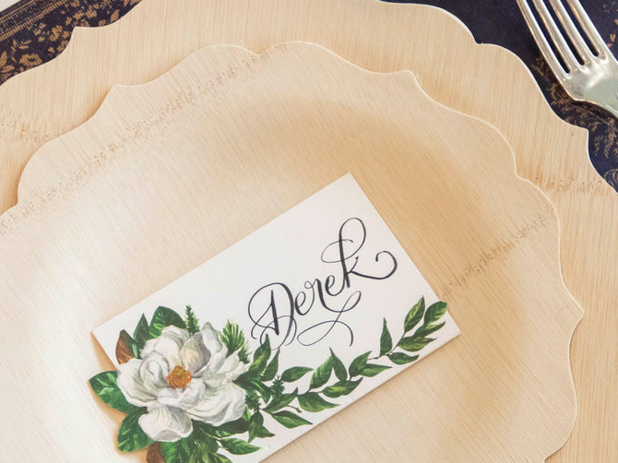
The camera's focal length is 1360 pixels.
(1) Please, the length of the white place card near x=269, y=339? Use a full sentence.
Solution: Physically, the white place card near x=269, y=339 is about 12.5 cm in length.
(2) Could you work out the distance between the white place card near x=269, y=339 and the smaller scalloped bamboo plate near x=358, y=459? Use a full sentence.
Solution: Going straight from the white place card near x=269, y=339 to the smaller scalloped bamboo plate near x=358, y=459 covers 5.4 cm.
